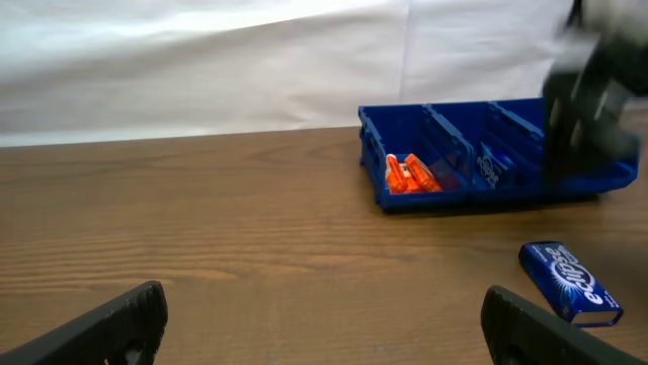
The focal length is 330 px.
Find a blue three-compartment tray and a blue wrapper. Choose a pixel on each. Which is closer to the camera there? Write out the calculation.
Blue three-compartment tray: pixel (476, 128), depth ≈ 50.0 cm
Blue wrapper: pixel (583, 304), depth ≈ 25.5 cm
Depths: 25.5 < 50.0
Answer: blue wrapper
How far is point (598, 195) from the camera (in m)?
0.415
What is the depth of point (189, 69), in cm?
54.1
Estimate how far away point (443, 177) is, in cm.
40.1
